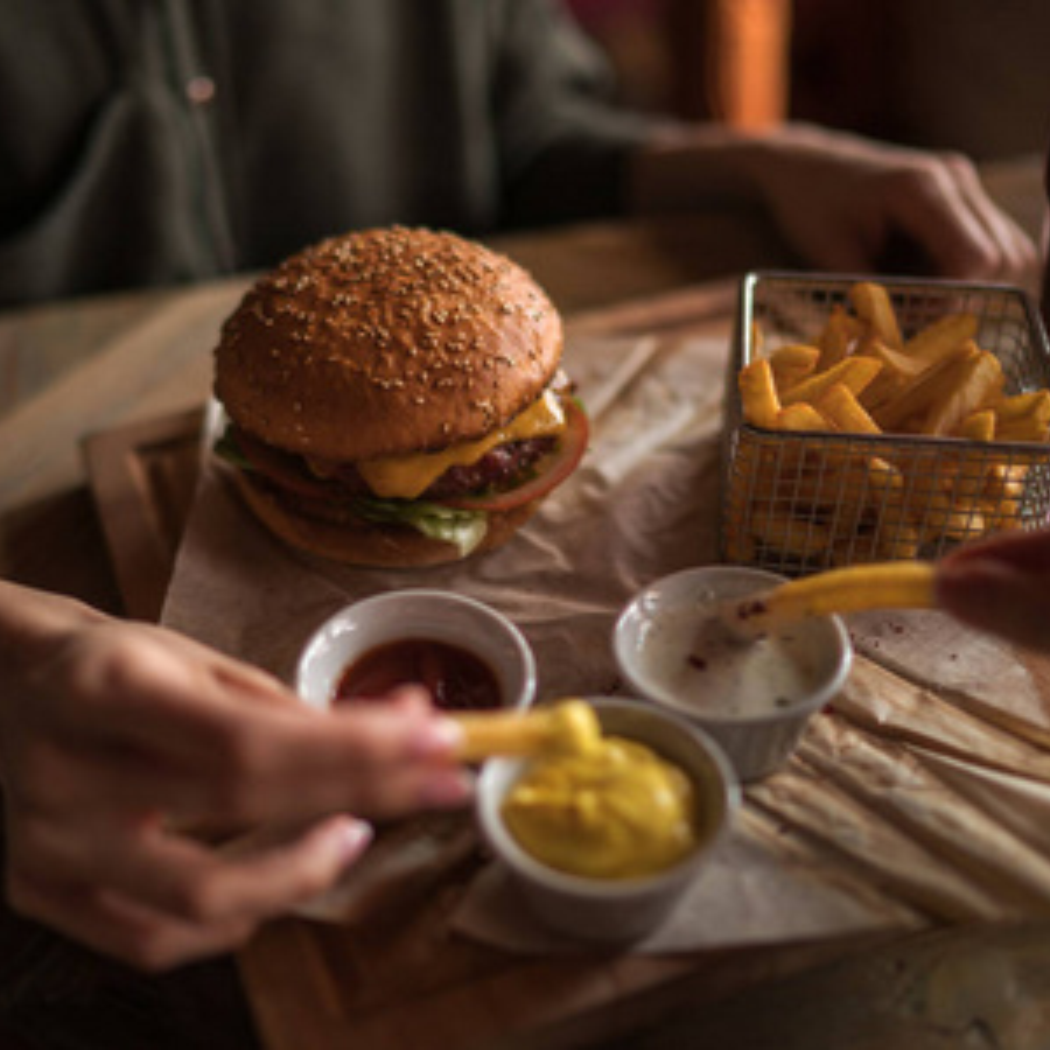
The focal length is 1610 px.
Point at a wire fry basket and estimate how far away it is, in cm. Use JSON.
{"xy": [883, 470], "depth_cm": 46.3}
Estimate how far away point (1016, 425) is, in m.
0.462
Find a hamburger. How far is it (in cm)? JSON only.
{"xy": [397, 400], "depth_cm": 49.3}
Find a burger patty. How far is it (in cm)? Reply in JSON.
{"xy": [439, 488], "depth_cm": 51.2}
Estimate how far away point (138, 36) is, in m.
0.637
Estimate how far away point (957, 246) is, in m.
0.589
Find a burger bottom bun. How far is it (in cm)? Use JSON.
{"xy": [369, 533], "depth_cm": 51.4}
